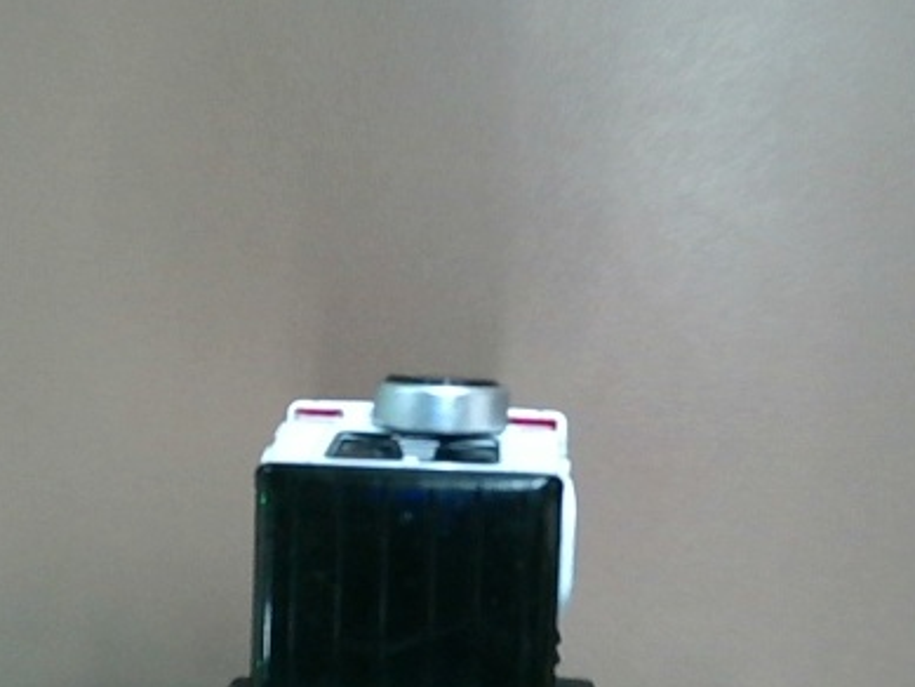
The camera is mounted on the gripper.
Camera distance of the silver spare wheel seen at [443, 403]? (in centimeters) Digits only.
13.0
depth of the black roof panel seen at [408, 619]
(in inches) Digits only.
4.7
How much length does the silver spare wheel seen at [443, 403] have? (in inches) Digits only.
0.8
